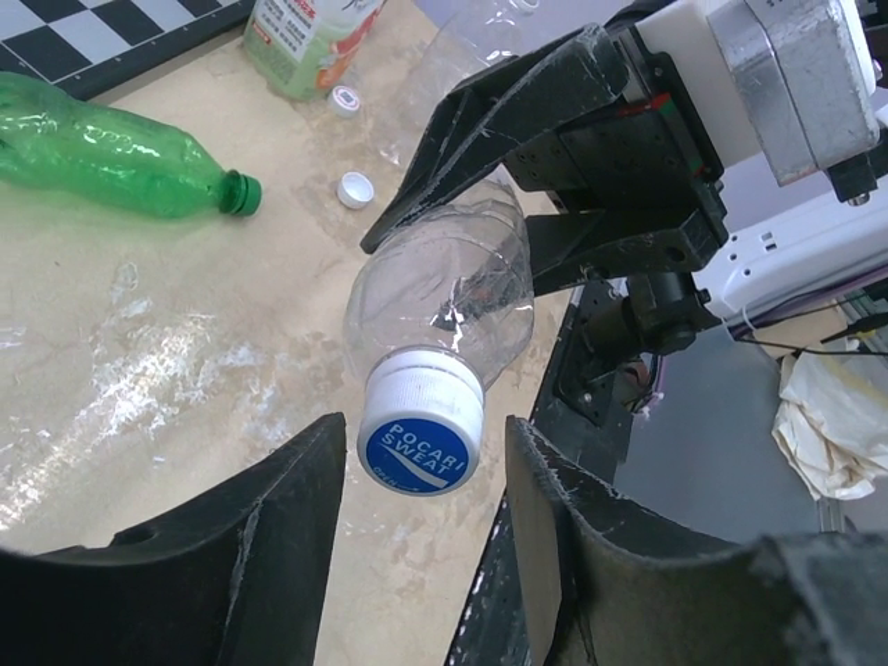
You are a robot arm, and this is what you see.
- Imagine showing someone this image flipped left-to-right; which object would they see farther left, the green cap at (242, 190) or the white cap at (421, 433)? Format: JSON
- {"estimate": "the white cap"}
- From the camera's view, the white cap at (421, 433) is not on which side of the green cap at (242, 190): right or left? Format: JSON
- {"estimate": "left"}
- Turn the image a quarter turn anticlockwise: which of the white cap at (421, 433) or the green cap at (242, 190) is then nearer the left-hand edge? Format: JSON
- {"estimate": "the green cap"}
